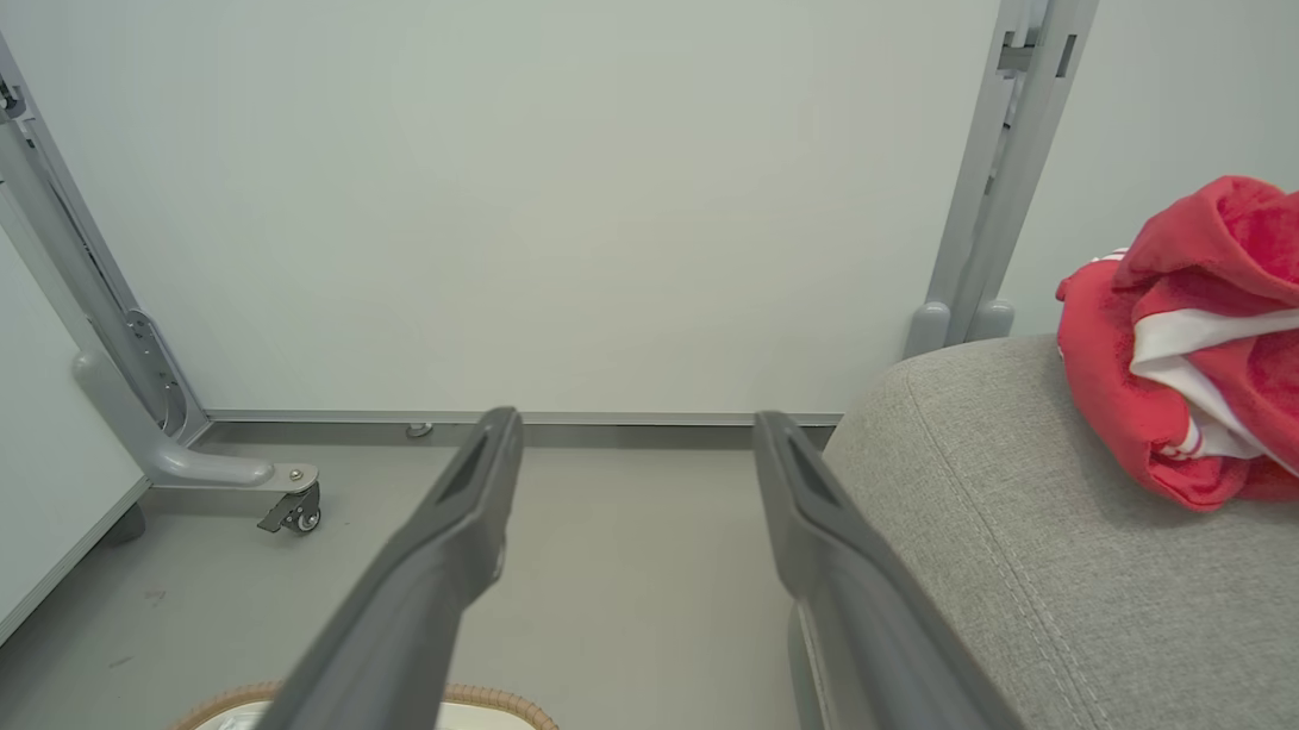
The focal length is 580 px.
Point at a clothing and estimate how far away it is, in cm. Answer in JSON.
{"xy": [1224, 345], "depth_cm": 22.3}
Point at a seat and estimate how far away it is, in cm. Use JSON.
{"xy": [1047, 594], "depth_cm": 23.8}
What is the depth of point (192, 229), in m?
0.65
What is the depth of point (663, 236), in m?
0.62
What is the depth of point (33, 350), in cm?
55.9
